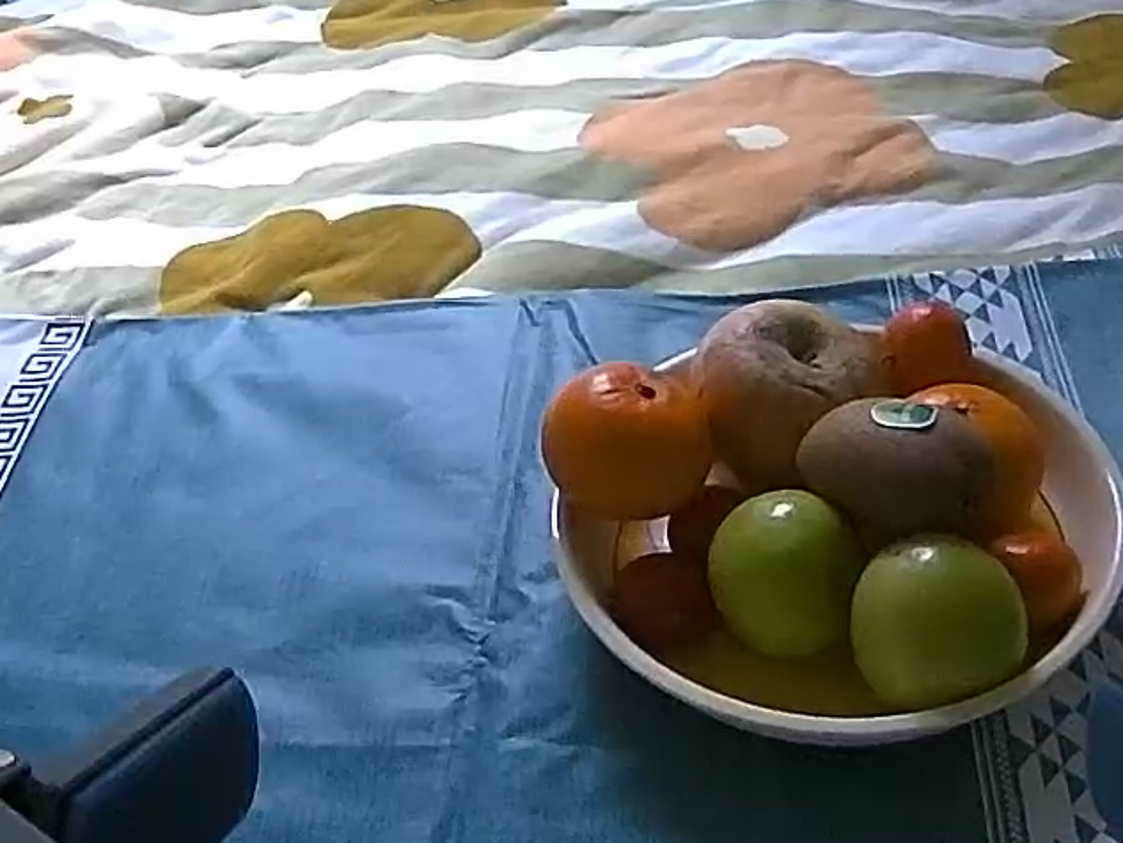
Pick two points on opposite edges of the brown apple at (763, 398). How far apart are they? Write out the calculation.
True span ≈ 6.9 cm
Edge pixels: (714, 448), (842, 318)
Span in the image = √((842 - 714)² + (448 - 318)²) = 182 px
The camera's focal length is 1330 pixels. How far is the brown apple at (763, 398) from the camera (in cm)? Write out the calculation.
Distance = focal length × true span / span in the image = 1330 × 6.9 / 182 = 50.4 cm
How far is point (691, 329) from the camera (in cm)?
59.8
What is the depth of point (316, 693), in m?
0.442
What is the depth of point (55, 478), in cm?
53.7
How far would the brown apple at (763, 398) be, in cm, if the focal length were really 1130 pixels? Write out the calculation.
Distance = focal length × true span / span in the image = 1130 × 6.9 / 182 = 42.8 cm
